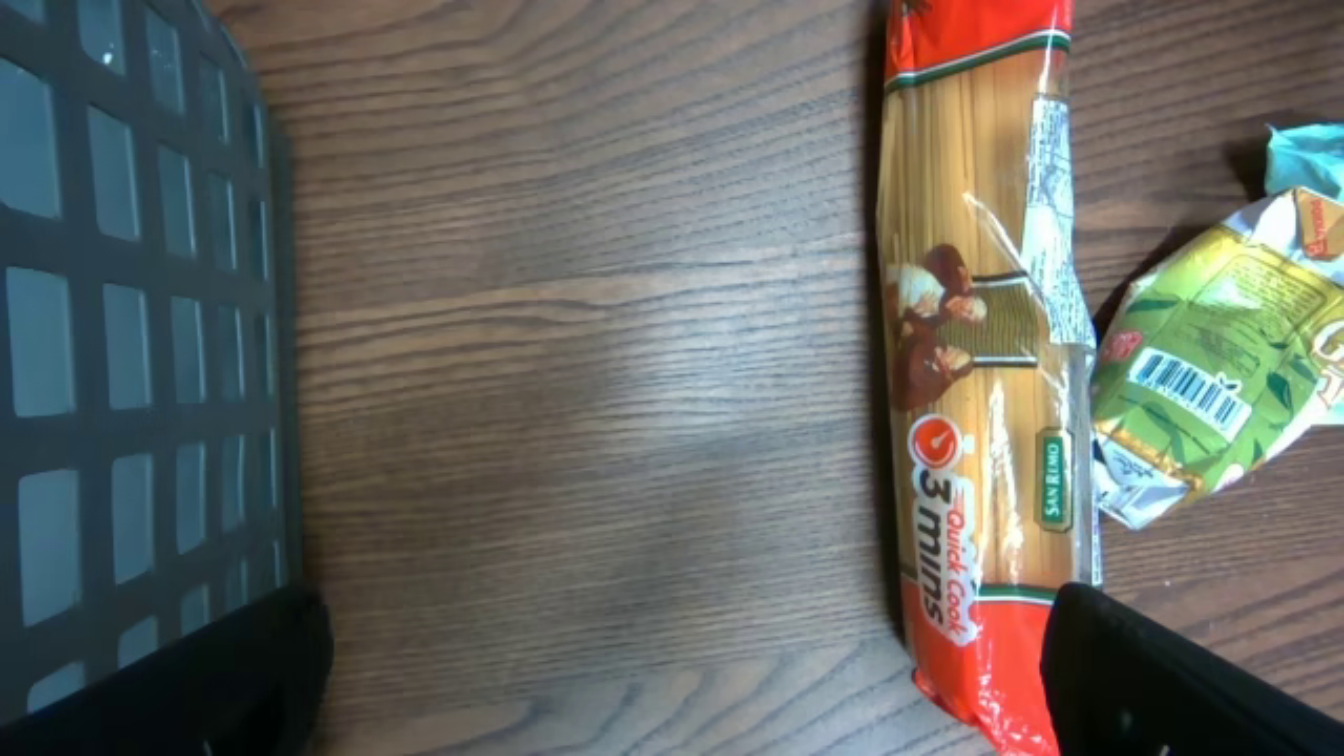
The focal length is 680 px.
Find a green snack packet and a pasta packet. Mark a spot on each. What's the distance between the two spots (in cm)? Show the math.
Green snack packet: at (1221, 360), depth ≈ 23.8 cm
Pasta packet: at (992, 343), depth ≈ 22.2 cm
Offset across the image ≈ 8.9 cm
Depth offset = 23.8 − 22.2 = 1.6 cm
Straight-line distance = √(offset across the image² + depth offset²) = √(8.9² + 1.6²) = 9.0 cm
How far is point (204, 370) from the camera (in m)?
0.177
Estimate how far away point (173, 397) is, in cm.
16.0
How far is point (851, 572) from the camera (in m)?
0.273
